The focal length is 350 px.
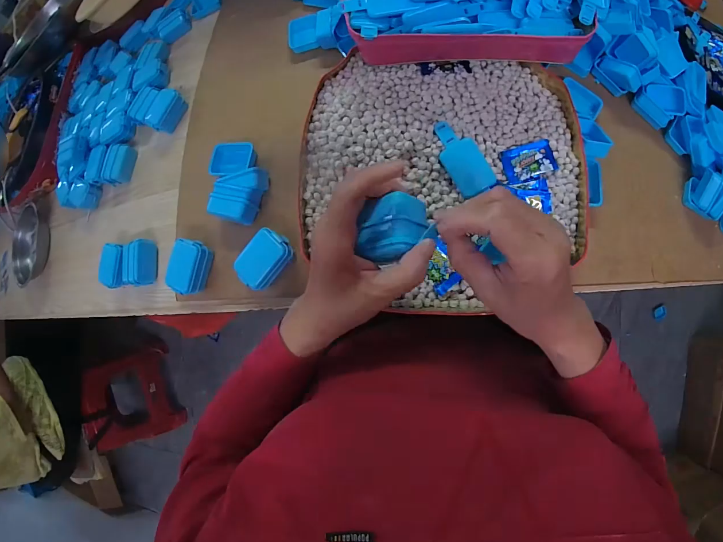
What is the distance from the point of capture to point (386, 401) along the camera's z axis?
244 mm

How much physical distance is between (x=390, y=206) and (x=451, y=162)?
0.402 feet

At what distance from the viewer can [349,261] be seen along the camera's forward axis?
23.5cm

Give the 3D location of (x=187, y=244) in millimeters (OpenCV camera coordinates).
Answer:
(-205, -32, 377)

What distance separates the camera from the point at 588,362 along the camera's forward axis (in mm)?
219

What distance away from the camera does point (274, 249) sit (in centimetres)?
35.2

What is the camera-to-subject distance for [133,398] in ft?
4.638

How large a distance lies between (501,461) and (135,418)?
1872 mm

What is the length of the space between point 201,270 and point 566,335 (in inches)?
14.85

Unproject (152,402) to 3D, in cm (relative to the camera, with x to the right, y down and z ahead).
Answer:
(-97.6, 56.1, 132.1)

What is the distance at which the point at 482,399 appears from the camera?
0.791 ft

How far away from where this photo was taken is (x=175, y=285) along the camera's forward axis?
0.375m

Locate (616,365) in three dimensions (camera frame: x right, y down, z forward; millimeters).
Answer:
(213, 80, 234)

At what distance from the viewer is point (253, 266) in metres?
0.359

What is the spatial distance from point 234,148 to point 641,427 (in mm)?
535

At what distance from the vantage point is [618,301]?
39.09 inches
